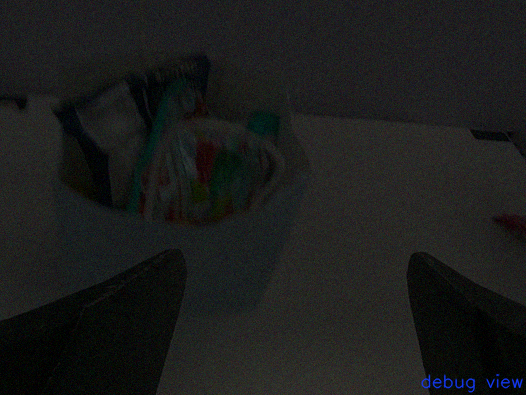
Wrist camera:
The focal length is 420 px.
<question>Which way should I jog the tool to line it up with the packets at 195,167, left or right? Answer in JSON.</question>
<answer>{"estimate": "left"}</answer>
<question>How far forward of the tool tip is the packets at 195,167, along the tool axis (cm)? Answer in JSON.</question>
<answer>{"estimate_cm": 17.5}</answer>
